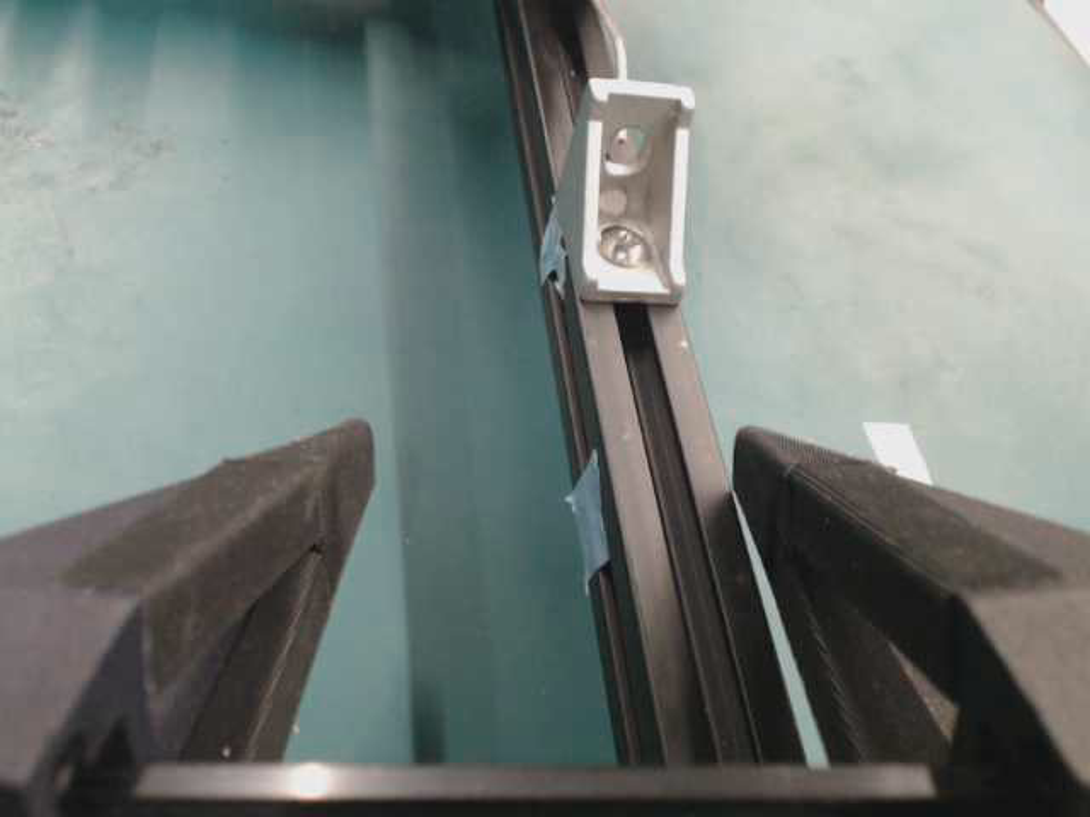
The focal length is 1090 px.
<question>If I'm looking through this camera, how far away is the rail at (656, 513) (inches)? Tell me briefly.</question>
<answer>The rail at (656, 513) appears at a camera distance of 6.3 inches.</answer>
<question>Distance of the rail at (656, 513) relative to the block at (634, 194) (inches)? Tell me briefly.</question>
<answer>The 3D distance between the block at (634, 194) and the rail at (656, 513) comes to 2.6 inches.</answer>
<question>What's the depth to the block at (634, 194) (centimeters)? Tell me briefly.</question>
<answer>The camera is separated from the block at (634, 194) by 20.0 centimeters.</answer>
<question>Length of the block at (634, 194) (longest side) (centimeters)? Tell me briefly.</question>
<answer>In real life, the block at (634, 194) is about 3.8 centimeters long.</answer>
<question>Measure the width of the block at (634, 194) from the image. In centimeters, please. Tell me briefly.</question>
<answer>The estimated width of the block at (634, 194) is 2.4 centimeters.</answer>
